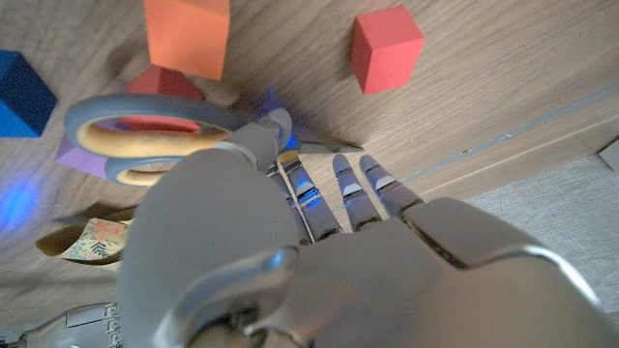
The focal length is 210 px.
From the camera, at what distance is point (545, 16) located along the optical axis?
0.461ft

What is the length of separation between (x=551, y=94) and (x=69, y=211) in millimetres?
477

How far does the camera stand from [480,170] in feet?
1.18

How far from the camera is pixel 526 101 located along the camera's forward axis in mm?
218

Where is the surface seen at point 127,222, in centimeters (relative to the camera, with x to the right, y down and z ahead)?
(-17.1, 3.8, 20.7)

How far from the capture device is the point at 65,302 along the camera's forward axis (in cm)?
45.8

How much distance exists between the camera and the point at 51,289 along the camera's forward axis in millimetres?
371

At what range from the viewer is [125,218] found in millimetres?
219

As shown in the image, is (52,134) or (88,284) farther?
(88,284)

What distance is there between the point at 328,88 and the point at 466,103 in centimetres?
14.3

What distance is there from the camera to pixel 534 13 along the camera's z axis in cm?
13.6

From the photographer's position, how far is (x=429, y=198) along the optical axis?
0.43 metres

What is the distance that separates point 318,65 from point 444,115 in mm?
145

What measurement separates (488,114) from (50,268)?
57.1 centimetres

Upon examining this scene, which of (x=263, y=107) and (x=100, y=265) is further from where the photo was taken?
(x=100, y=265)

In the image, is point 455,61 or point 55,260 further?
point 55,260

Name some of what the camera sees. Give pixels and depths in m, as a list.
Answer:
- orange cube (187, 34): 0.078 m

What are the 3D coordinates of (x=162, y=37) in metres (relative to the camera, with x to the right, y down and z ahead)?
(-0.050, -0.046, 0.076)
